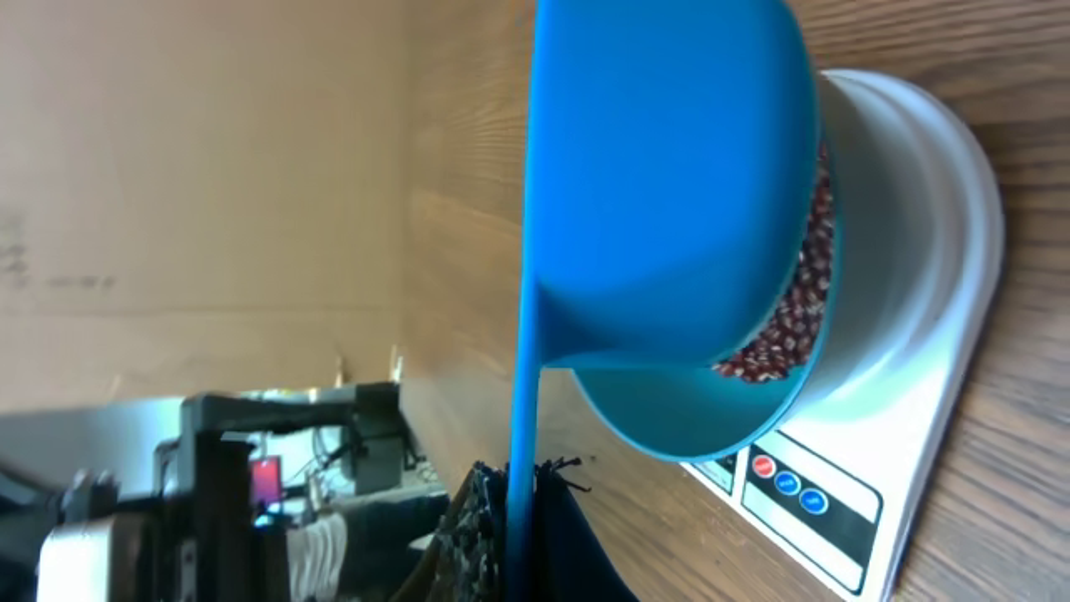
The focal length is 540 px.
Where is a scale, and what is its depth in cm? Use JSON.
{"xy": [823, 484], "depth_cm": 23.8}
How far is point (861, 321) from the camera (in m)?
0.166
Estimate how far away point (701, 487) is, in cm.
33.4
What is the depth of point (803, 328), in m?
0.217
